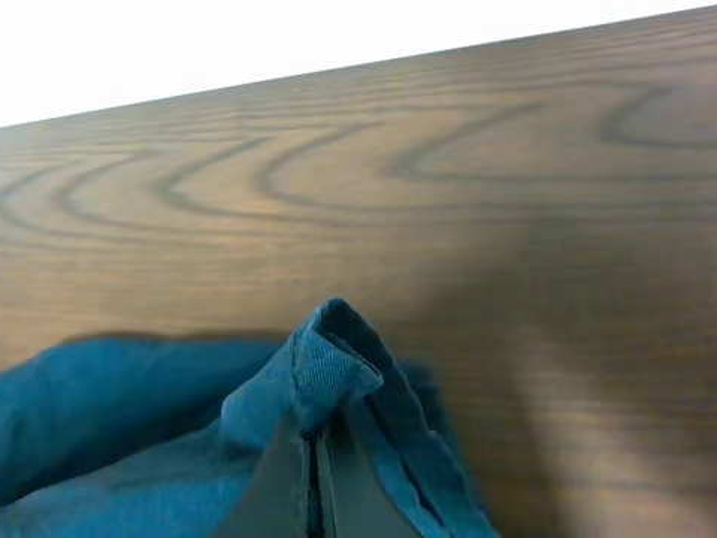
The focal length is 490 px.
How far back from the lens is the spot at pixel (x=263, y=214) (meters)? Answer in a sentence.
From the viewpoint of this photo, the spot at pixel (x=263, y=214) is 0.356 m away.

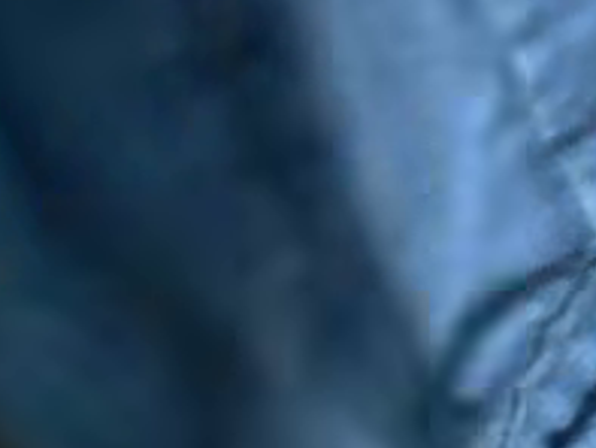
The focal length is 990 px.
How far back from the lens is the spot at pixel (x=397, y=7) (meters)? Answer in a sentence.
From the viewpoint of this photo, the spot at pixel (x=397, y=7) is 0.107 m away.

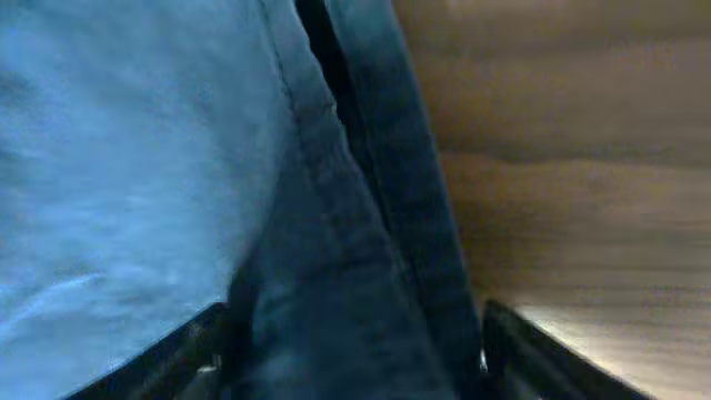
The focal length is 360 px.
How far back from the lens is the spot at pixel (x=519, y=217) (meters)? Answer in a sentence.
From the viewpoint of this photo, the spot at pixel (x=519, y=217) is 0.093 m away.

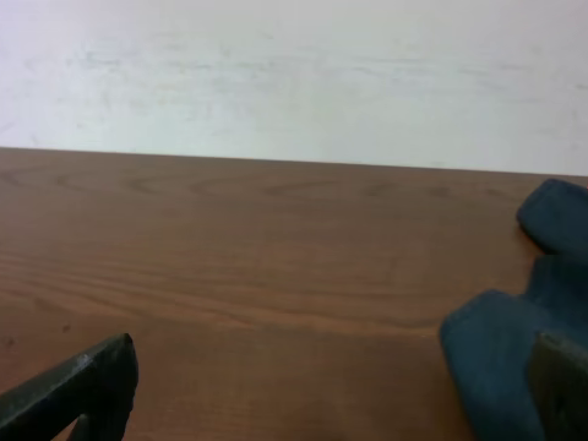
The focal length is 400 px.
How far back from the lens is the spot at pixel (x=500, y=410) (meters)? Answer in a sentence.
From the viewpoint of this photo, the spot at pixel (x=500, y=410) is 0.241 m away.

